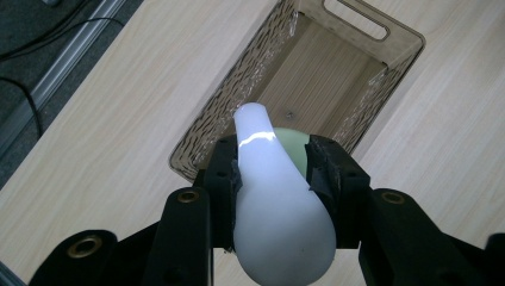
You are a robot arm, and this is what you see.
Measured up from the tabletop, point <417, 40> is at 7.4cm.
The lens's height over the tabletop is 34.4cm.
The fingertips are 23.0cm off the tabletop.
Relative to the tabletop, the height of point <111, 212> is 0.0cm.
